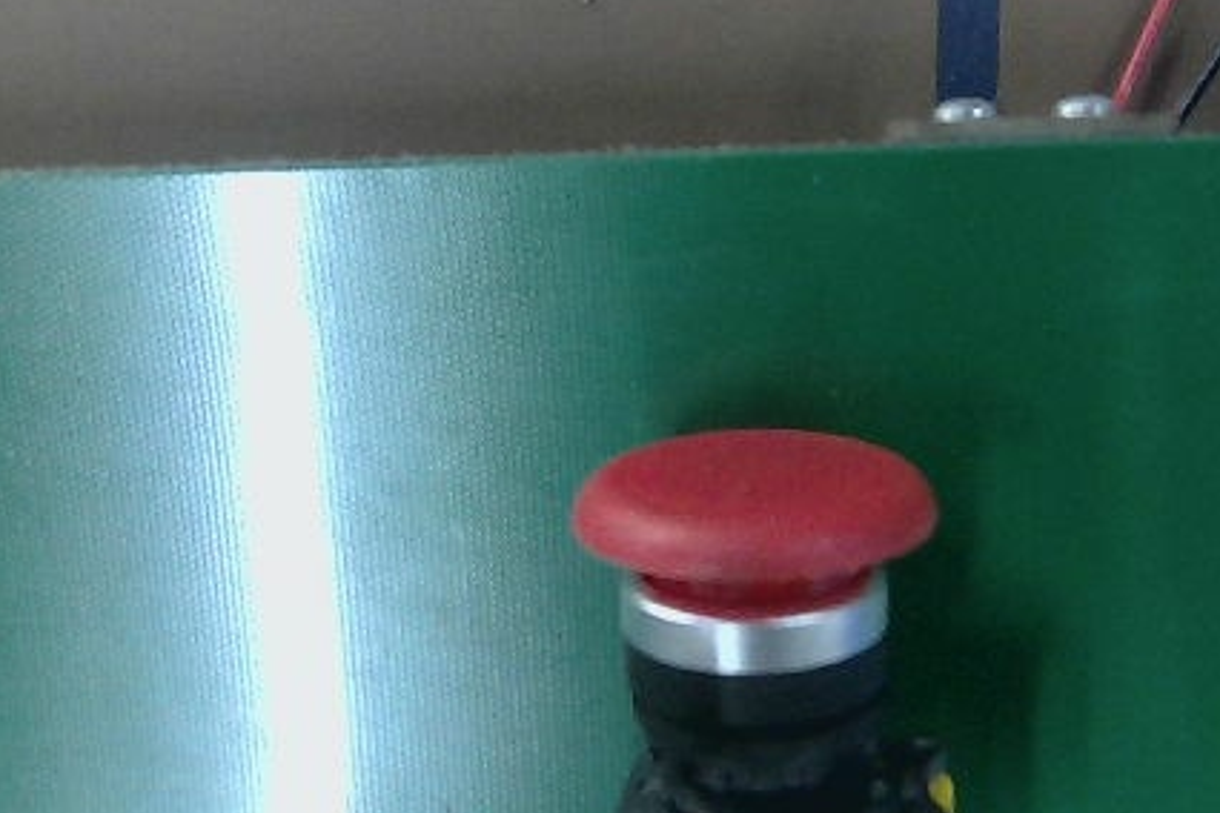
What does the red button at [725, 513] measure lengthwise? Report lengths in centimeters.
4.0 cm.
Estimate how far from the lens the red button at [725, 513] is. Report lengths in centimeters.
14.2 cm.
